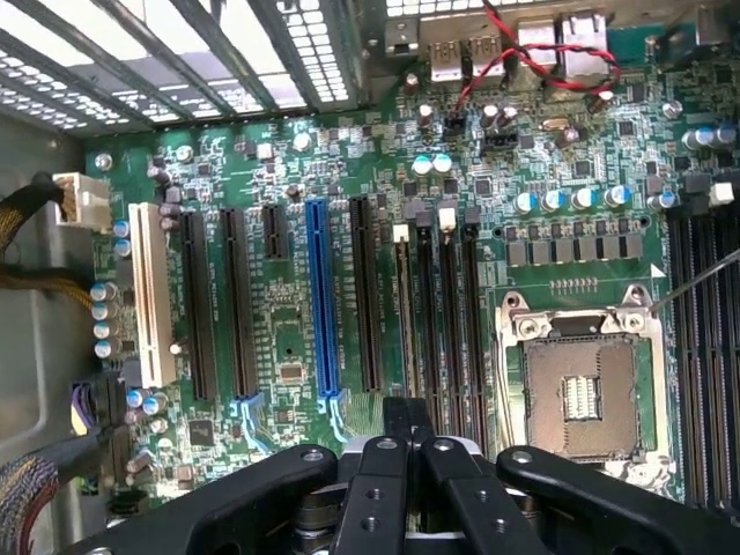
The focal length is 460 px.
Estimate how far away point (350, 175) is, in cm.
21.7
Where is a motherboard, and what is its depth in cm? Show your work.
Pixel: (298, 271)
Opposite edges: (96, 269), (669, 264)
Apparent size = sqrt((669 - 96)^2 + (269 - 264)^2) = 573 px
Actual size ≈ 27.5 cm
Depth = focal length * actual size / apparent size = 460 * 27.5 / 573 = 22.1 cm
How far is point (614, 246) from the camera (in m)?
0.201
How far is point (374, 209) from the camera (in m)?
0.217
